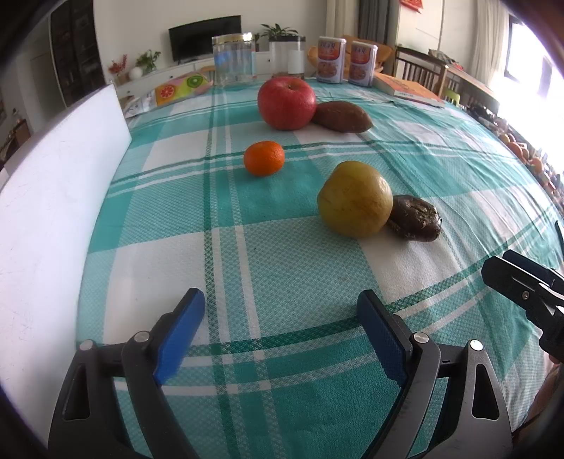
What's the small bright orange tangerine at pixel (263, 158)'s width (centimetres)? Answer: 3.4
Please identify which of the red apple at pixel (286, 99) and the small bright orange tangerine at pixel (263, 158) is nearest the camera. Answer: small bright orange tangerine
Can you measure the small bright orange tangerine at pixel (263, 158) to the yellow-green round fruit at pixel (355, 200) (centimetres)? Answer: 8.5
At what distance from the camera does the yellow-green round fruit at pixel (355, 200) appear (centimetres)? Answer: 11.3
